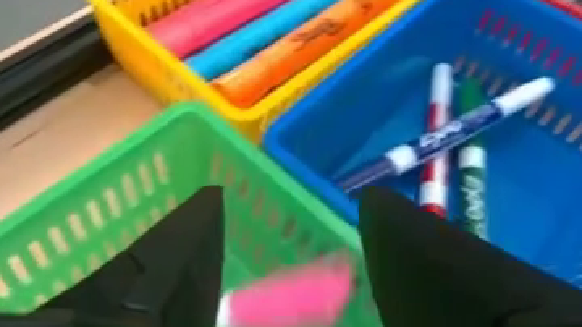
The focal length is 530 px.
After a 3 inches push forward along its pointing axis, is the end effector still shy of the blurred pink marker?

No

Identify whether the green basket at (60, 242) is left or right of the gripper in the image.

left

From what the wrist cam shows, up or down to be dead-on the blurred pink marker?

down

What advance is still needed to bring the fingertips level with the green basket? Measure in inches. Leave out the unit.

1.9

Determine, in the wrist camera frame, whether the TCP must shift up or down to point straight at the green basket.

down

